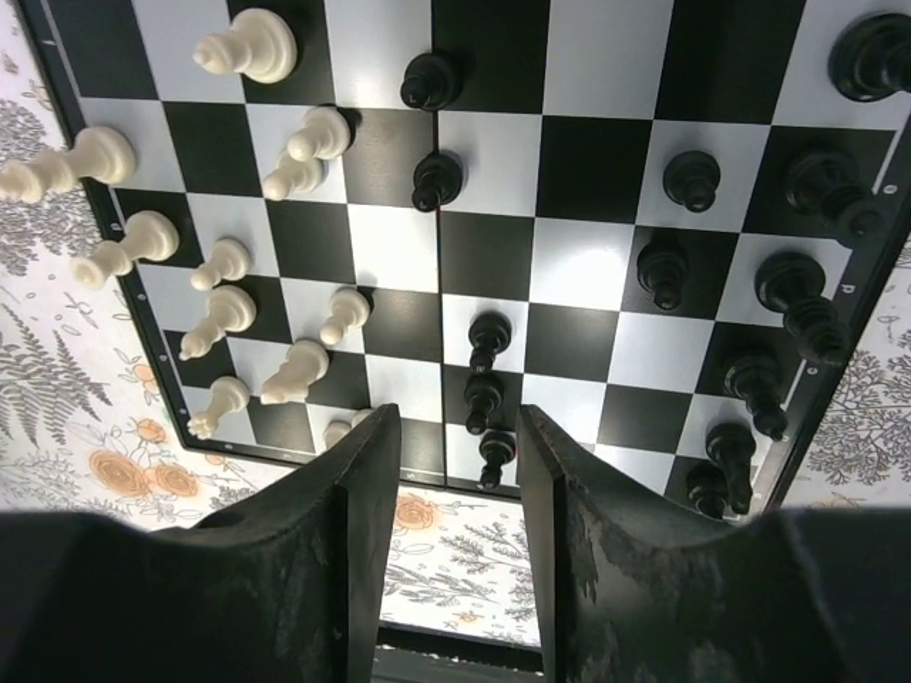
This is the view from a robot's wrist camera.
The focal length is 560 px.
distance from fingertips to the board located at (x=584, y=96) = 0.10 m.
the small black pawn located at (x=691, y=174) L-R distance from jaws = Right by 0.07 m.
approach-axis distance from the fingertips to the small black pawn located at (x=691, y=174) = 0.05 m.
